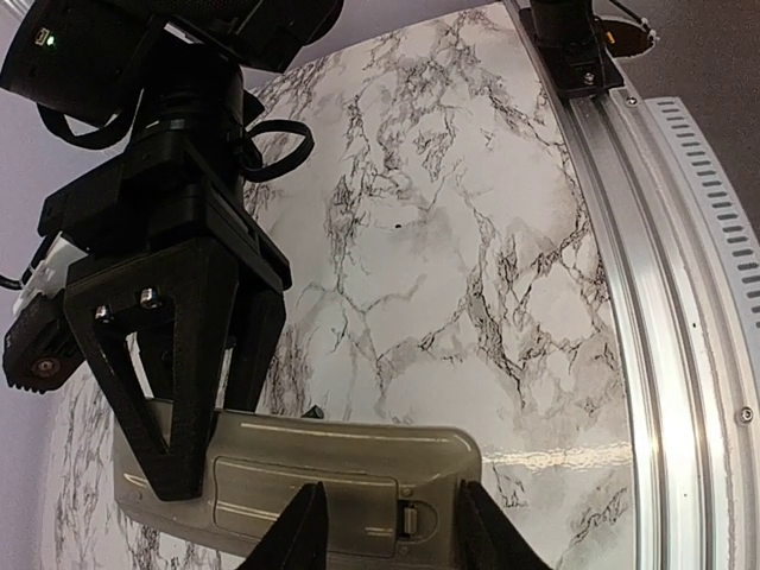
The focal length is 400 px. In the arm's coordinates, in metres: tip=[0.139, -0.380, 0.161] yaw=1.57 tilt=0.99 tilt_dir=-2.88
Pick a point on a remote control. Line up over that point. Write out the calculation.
Remote control: at (346, 469)
Where the gripper would land: (393, 501)
Error right in the image ≈ -0.012 m
Error up in the image ≈ 0.009 m
Image right, in the arm's axes = (cos(yaw), sin(yaw)) = (cos(1.57), sin(1.57)) = (0.001, 1.000)
Image up, in the arm's axes = (-sin(yaw), cos(yaw)) = (-1.000, 0.001)
Move = error right · image right + error up · image up = -0.012 · (0.001, 1.000) + 0.009 · (-1.000, 0.001) = (-0.009, -0.012) m
New position = tip + move = (0.139, -0.380) + (-0.009, -0.012) = (0.130, -0.392) m
Length of the move = √((-0.009)² + (-0.012)²) = 0.015 m
Already lined up (within 0.02 m)? 0.015 < 0.02, so yes
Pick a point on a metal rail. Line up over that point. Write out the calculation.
Metal rail: at (665, 298)
Where the gripper would land: (393, 501)
Error right in the image ≈ 0.135 m
Error up in the image ≈ 0.103 m
Image right, in the arm's axes = (cos(yaw), sin(yaw)) = (cos(1.57), sin(1.57)) = (0.001, 1.000)
Image up, in the arm's axes = (-sin(yaw), cos(yaw)) = (-1.000, 0.001)
Move = error right · image right + error up · image up = 0.135 · (0.001, 1.000) + 0.103 · (-1.000, 0.001) = (-0.103, 0.135) m
New position = tip + move = (0.139, -0.380) + (-0.103, 0.135) = (0.036, -0.245) m
Length of the move = √((-0.103)² + 0.135²) = 0.170 m
Already lined up (within 0.02 m)? 0.170 ≥ 0.02, so no
